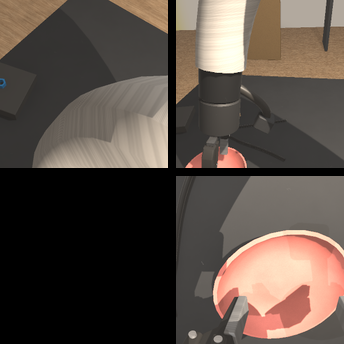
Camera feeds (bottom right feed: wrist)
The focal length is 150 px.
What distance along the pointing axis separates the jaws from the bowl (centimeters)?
about 4.2 centimetres
